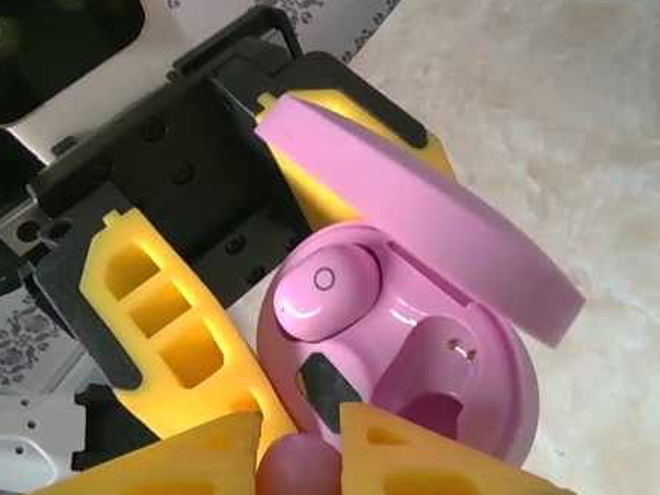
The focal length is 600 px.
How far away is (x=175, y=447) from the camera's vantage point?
0.252 ft

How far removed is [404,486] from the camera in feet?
0.237

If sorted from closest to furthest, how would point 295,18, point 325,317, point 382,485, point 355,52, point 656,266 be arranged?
1. point 382,485
2. point 325,317
3. point 656,266
4. point 295,18
5. point 355,52

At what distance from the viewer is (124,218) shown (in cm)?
12.5

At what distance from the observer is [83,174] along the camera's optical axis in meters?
0.138

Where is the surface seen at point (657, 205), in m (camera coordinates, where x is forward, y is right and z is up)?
(0.390, 0.210, 0.027)

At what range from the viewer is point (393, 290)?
0.107 metres

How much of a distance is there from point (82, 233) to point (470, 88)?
1.519ft

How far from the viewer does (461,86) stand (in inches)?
21.21

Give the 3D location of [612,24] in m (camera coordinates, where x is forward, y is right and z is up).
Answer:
(0.463, 0.219, 0.174)

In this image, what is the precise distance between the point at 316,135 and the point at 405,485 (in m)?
0.047

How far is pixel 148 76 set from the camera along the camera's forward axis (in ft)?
0.506

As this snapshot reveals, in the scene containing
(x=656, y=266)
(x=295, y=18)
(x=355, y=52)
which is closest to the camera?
(x=656, y=266)

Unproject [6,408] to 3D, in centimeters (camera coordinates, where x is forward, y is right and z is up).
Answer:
(40.6, -22.6, -11.2)

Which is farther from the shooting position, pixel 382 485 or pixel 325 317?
pixel 325 317

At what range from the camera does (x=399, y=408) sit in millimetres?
103

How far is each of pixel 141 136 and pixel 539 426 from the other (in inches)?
12.95

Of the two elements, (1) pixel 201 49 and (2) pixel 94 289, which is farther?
(1) pixel 201 49

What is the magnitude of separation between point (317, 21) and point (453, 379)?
0.660 m

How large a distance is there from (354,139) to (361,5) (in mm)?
686

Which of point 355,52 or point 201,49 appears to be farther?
point 355,52

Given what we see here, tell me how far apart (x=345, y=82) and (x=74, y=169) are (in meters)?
0.067

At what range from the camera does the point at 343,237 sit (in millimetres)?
117
